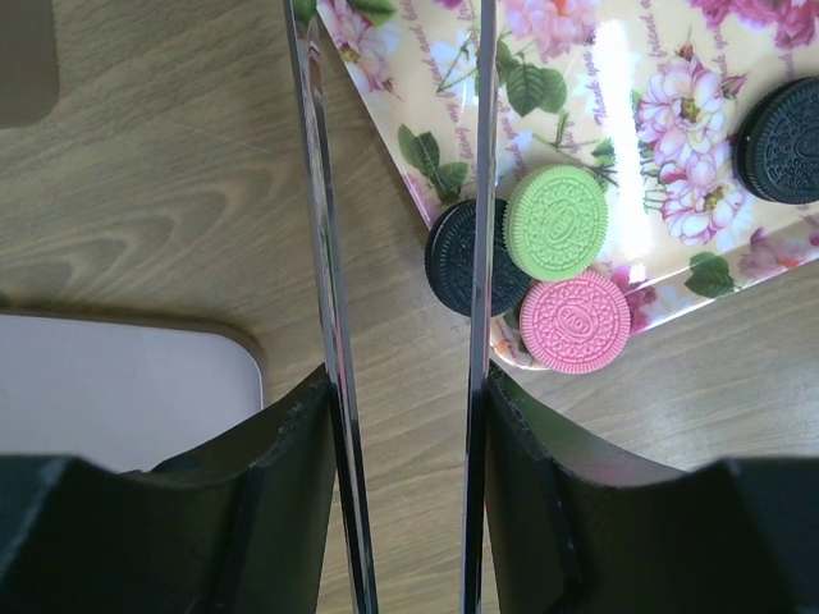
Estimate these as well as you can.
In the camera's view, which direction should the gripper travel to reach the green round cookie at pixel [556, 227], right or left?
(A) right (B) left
A
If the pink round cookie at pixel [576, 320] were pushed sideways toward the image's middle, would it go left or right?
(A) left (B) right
A
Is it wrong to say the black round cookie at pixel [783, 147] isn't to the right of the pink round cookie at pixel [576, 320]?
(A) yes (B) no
A
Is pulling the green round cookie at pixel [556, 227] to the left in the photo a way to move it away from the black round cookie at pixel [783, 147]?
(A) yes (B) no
A
